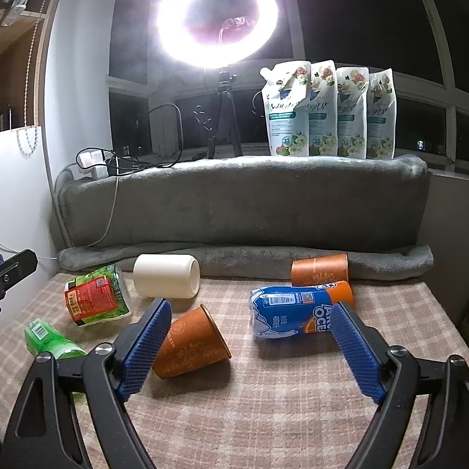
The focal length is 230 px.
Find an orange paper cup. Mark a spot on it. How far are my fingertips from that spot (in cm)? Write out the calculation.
Where the fingertips would meet: pixel (251, 304), depth ≈ 12.9 cm
Orange paper cup: pixel (316, 271), depth ≈ 32.8 cm
Ahead = object depth − fingertip depth = 32.8 − 12.9 = 19.9 cm
Right of the fingertips ≈ 9.6 cm
Down from the fingertips ≈ 0.9 cm
Straight-line distance = √(ahead² + right² + down²) = √(19.9² + 9.6² + 0.9²) = 22.1 cm
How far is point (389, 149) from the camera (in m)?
0.428
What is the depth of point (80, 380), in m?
0.054
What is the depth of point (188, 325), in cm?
23.1
